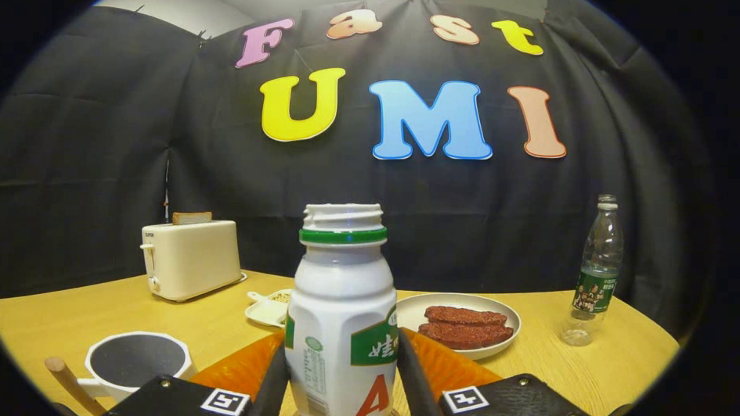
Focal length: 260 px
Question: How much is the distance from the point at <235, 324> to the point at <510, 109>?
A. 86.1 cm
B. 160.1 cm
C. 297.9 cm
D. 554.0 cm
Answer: A.

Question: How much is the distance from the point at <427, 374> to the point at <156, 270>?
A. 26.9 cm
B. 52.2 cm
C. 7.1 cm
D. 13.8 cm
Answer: B.

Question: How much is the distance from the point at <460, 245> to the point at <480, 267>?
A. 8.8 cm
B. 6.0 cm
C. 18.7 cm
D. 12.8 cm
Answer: A.

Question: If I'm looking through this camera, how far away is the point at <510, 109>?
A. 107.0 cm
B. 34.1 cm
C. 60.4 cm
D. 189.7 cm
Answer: C.

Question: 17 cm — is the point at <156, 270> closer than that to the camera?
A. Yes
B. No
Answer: B.

